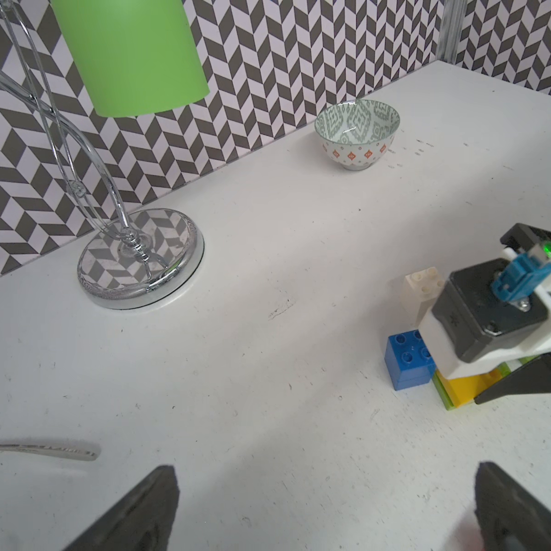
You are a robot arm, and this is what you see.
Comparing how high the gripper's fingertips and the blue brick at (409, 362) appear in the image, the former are lower.
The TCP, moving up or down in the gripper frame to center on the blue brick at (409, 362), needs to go 6.5 centimeters down.
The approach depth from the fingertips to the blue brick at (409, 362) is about 12.9 centimeters.
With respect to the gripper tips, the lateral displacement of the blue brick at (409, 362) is 8.0 centimeters right.
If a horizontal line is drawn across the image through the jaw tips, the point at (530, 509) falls below it.
